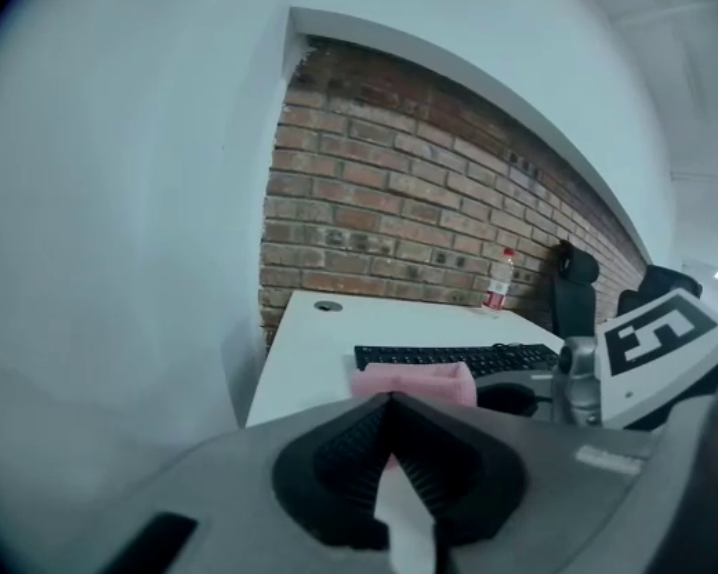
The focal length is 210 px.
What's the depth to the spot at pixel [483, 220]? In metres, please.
0.59 metres
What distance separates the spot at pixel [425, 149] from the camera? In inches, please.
20 inches
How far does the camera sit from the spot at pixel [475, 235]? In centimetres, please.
60 centimetres
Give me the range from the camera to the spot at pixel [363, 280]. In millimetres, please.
586 millimetres
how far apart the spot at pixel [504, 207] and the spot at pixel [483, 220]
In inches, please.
4 inches
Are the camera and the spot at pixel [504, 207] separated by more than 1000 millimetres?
no
